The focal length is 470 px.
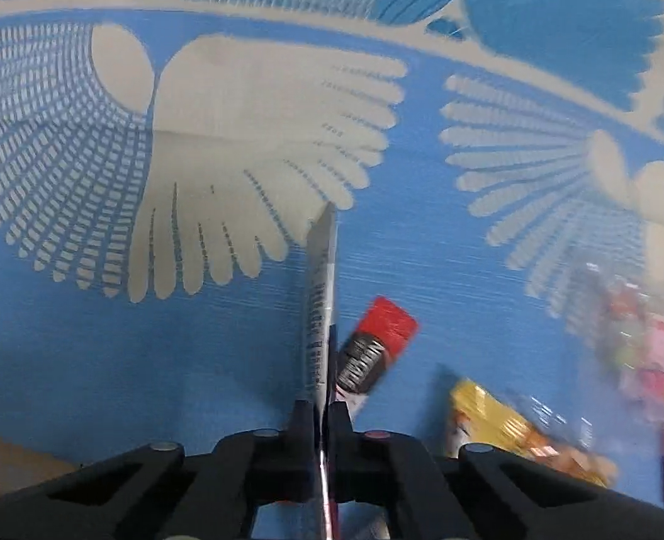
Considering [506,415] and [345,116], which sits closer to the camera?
[506,415]

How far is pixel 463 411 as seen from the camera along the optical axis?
0.19m

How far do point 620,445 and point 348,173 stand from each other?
0.687ft

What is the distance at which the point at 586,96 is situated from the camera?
241 millimetres

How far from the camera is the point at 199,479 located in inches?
3.04

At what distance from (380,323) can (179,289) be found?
0.10 m

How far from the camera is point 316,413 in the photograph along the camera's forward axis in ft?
0.42

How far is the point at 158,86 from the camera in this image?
21.9cm

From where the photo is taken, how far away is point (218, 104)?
0.736ft

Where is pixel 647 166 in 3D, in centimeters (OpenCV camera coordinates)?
(21.1, -7.2, 25.6)

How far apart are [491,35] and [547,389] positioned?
0.19 m

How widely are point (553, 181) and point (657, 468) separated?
180 mm

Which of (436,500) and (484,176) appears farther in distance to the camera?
(484,176)

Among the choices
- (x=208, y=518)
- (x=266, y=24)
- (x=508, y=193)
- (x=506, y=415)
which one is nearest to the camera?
(x=208, y=518)

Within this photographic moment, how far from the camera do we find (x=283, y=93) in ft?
0.75

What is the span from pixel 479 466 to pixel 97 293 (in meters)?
0.19

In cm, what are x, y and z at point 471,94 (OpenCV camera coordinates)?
(7.6, -9.7, 23.8)

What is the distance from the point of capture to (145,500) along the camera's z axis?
0.227 feet

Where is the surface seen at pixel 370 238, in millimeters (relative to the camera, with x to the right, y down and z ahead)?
(19, -15, 228)

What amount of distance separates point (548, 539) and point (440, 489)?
0.078 ft

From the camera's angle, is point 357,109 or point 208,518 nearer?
point 208,518

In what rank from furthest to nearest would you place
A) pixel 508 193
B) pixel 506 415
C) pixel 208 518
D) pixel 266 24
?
pixel 508 193 → pixel 266 24 → pixel 506 415 → pixel 208 518

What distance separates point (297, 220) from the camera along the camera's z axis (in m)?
0.23
